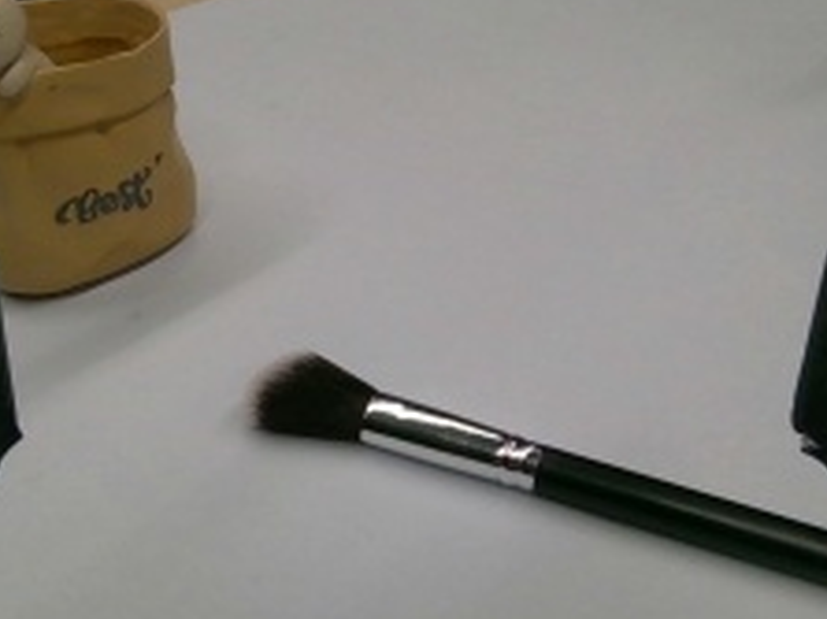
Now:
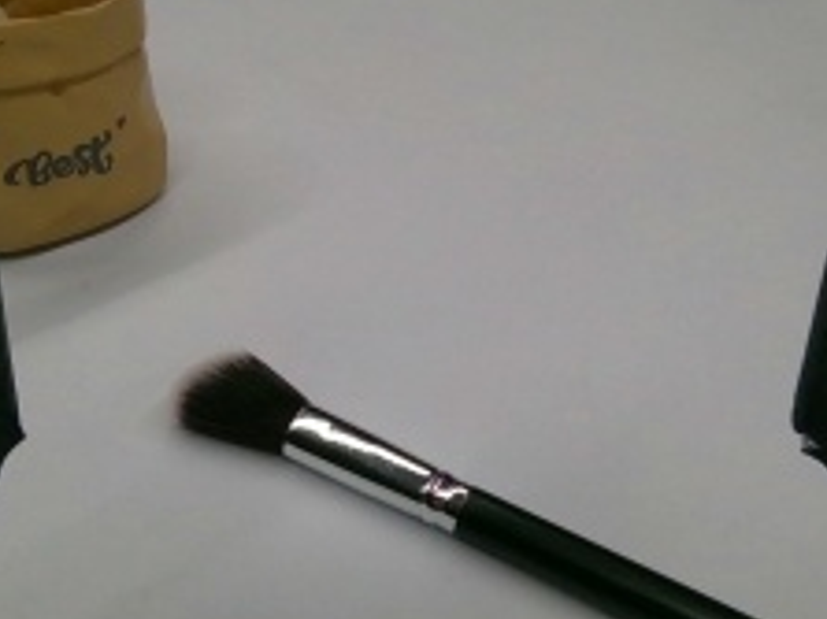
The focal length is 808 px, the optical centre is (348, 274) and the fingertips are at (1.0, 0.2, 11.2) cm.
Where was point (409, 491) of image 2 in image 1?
[486, 456]
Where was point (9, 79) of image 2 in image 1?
[60, 122]
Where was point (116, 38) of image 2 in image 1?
[153, 80]
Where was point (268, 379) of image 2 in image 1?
[336, 374]
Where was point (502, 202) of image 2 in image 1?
[509, 208]
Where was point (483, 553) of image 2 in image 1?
[562, 505]
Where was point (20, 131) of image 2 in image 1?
[69, 171]
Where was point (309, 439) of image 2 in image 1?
[385, 422]
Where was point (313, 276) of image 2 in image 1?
[352, 284]
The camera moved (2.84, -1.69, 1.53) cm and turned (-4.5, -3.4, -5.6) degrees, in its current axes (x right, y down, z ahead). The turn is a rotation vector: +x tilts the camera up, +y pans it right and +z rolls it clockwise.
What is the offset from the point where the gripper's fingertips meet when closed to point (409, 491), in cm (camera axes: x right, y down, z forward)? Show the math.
Same point in image 1: (486, 456)
Lens distortion: small
Corrected for the turn = (486, 456) rotated by (4.5, 3.4, 5.6) degrees = (518, 407)
Parallax in x = 518 - 409 = 109 px
Pixels from centre = 518 - 348 = 170 px
Depth = (focal length * move right - pixels from centre * move ahead) / parallax = (808 * 2.84 - 170 * 1.53) / 109 = (2294.72 - 260.1) / 109 = 2034.62 / 109 = 18.7 cm
Right of the camera = (x - centre x) * depth / focal length = (409 - 348) * 18.7 / 808 = 1.4 cm
Down from the camera = (y - centre y) * depth / focal length = (491 - 274) * 18.7 / 808 = 5.0 cm
From the fingertips = (right, down, depth) - fingertips = (1.4, 5.0, 18.7) - (1.0, 0.2, 11.2) = (0.4, 4.8, 7.5) cm
Between the fingers? no
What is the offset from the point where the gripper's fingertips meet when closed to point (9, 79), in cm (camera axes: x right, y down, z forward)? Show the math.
Same point in image 1: (60, 122)
Lens distortion: small
Corrected for the turn = (60, 122) rotated by (4.5, 3.4, 5.6) degrees = (127, 33)
Parallax in x = 127 - 9 = 118 px
Pixels from centre = 127 - 348 = -221 px
Depth = (focal length * move right - pixels from centre * move ahead) / parallax = (808 * 2.84 - (-221) * 1.53) / 118 = (2294.72 - (-338.13)) / 118 = 2632.85 / 118 = 22.3 cm
Right of the camera = (x - centre x) * depth / focal length = (9 - 348) * 22.3 / 808 = -9.4 cm
Down from the camera = (y - centre y) * depth / focal length = (79 - 274) * 22.3 / 808 = -5.4 cm
From the fingertips = (right, down, depth) - fingertips = (-9.4, -5.4, 22.3) - (1.0, 0.2, 11.2) = (-10.4, -5.6, 11.1) cm
Between the fingers? no
